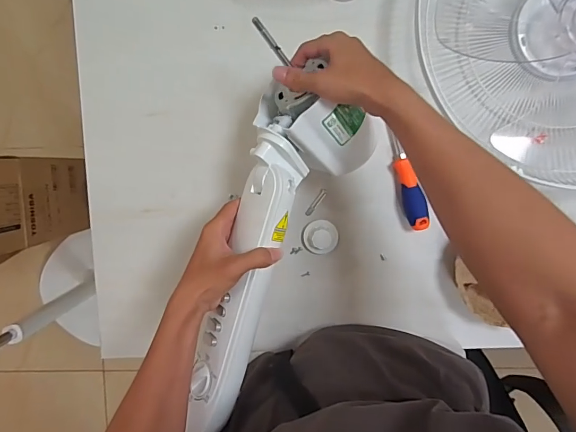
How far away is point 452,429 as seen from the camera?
0.323m

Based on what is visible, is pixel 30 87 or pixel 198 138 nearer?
pixel 198 138

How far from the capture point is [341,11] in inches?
22.29

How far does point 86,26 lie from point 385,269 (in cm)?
56.5

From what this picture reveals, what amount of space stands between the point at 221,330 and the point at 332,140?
25.9 centimetres

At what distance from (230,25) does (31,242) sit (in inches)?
27.07

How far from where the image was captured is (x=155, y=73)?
22.41 inches

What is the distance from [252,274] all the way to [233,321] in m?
0.060

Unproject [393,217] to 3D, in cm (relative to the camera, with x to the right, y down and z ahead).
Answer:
(15.9, 0.0, 61.4)

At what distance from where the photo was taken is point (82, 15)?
0.546m

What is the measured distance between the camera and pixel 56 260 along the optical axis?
1.362 metres

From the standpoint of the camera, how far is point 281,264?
0.617m

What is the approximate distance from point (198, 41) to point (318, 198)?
29.1 cm

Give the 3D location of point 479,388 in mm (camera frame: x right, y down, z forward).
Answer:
(231, 207, 503)

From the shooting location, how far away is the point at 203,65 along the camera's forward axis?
57.3 centimetres

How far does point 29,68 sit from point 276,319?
1.262 meters

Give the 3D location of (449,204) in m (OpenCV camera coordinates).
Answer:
(0.143, -0.012, 0.361)

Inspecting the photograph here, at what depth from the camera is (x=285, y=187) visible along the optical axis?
1.516 ft

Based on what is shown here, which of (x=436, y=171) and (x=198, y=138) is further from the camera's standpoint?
(x=198, y=138)

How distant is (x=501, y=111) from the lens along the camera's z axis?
580 millimetres

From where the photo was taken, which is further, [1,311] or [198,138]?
[1,311]

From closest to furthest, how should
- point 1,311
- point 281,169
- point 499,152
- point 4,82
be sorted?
1. point 281,169
2. point 499,152
3. point 4,82
4. point 1,311

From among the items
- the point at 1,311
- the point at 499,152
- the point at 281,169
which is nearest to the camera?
the point at 281,169
